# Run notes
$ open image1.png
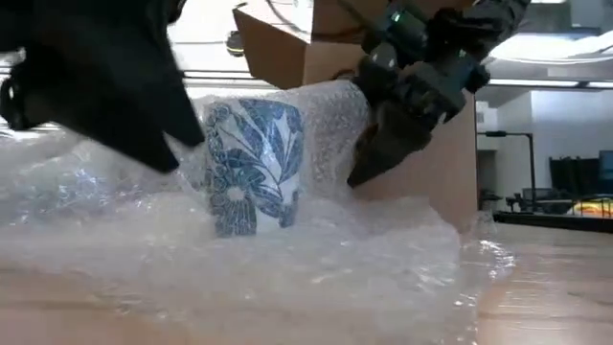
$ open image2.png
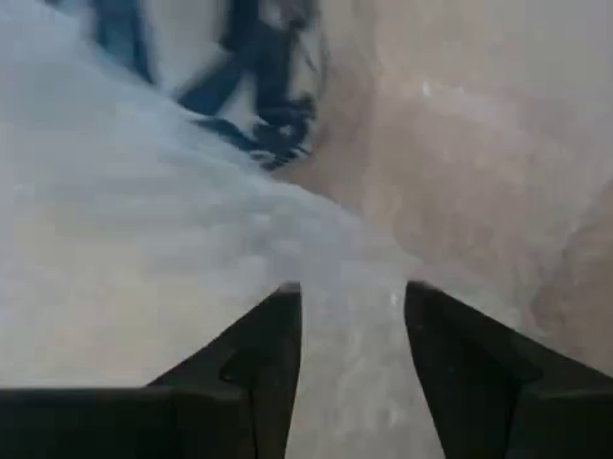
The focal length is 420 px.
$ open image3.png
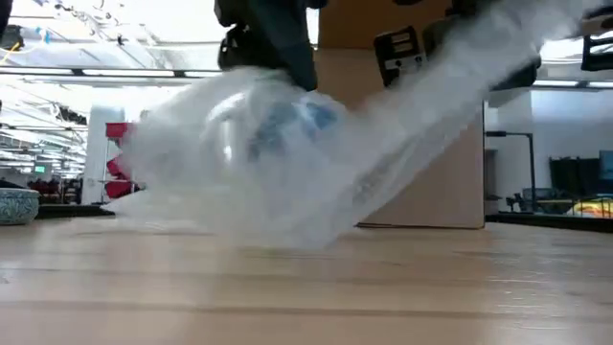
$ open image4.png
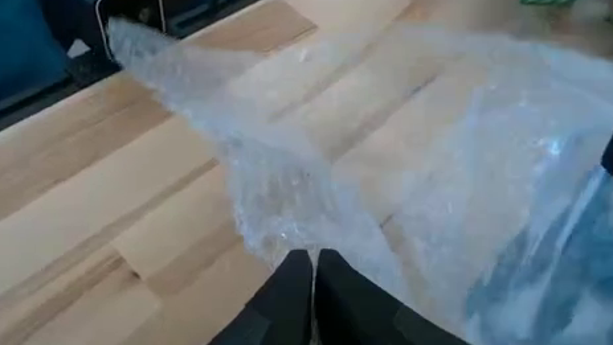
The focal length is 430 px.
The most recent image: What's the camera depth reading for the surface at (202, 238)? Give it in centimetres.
Roughly 21.9 cm.
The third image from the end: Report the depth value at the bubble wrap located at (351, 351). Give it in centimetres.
It's roughly 15.9 cm from the lens.
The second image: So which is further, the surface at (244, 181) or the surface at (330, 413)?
I'd go with the surface at (244, 181).
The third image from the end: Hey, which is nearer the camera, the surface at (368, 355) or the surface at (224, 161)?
The surface at (368, 355) is closer.
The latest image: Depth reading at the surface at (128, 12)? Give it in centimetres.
24.8 cm, roughly.
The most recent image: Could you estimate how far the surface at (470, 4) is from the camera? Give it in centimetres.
I'd say 39.9 cm.
